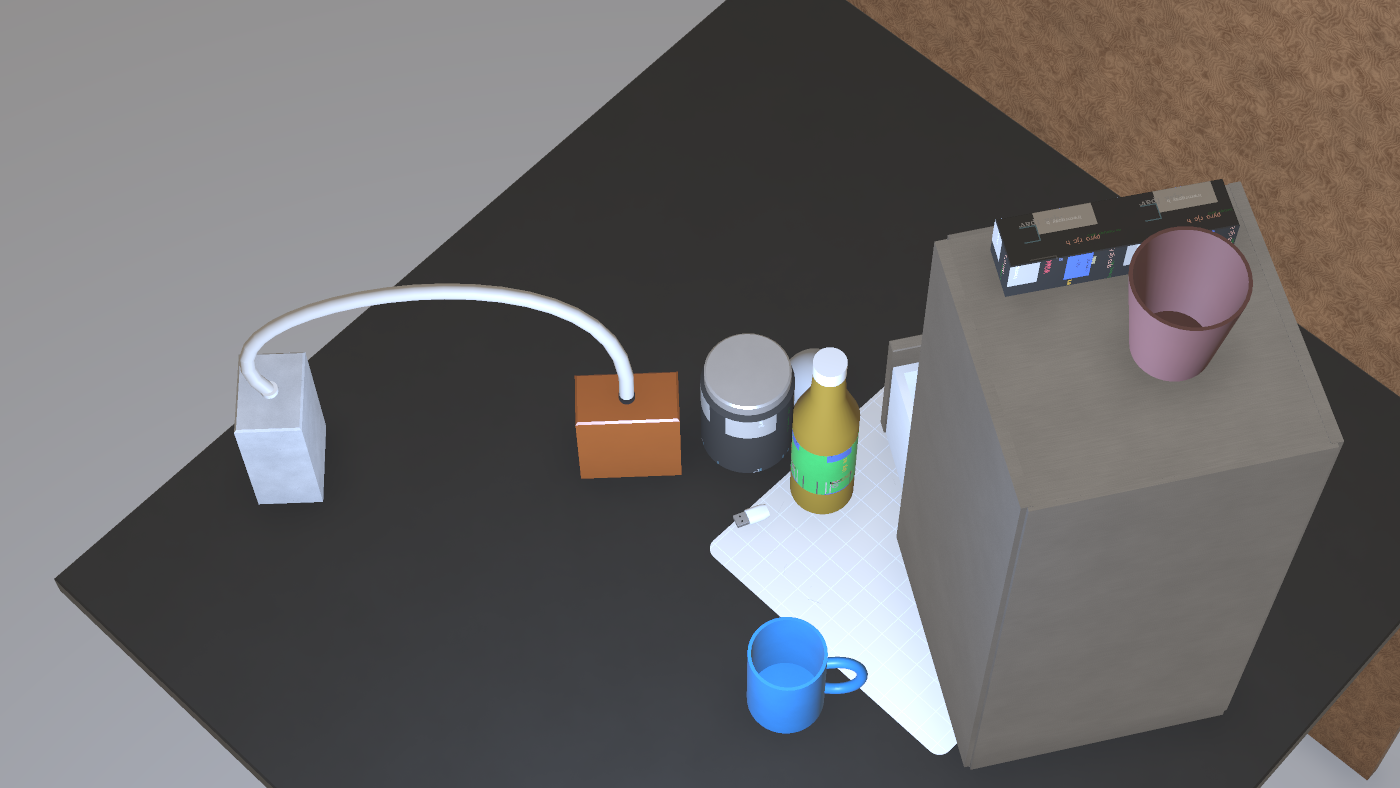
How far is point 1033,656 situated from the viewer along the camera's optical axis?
2.081 m

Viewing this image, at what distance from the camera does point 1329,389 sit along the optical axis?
8.094ft

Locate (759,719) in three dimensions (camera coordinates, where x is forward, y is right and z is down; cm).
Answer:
(229.4, 5.3, 29.0)

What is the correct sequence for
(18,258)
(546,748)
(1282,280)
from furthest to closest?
(18,258) → (1282,280) → (546,748)

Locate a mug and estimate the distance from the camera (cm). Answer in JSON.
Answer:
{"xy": [792, 674], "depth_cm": 232.2}

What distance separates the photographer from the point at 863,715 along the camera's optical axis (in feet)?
7.565

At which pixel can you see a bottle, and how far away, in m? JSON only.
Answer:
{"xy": [825, 437], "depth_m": 2.280}

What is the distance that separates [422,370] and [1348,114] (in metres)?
0.899

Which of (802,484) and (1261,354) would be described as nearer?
(1261,354)

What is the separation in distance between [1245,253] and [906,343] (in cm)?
43.0

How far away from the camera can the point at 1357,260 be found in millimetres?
2461

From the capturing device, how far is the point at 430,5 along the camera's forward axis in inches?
148.92

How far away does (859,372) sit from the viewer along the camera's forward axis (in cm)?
248.1

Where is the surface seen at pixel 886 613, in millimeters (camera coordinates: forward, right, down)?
(2354, 171, 201)

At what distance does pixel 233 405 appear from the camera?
345.2cm

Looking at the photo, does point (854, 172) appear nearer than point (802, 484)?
No

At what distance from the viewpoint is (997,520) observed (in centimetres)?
192.9

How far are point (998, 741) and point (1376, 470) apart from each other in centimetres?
48.2

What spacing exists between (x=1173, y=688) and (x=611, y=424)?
551mm
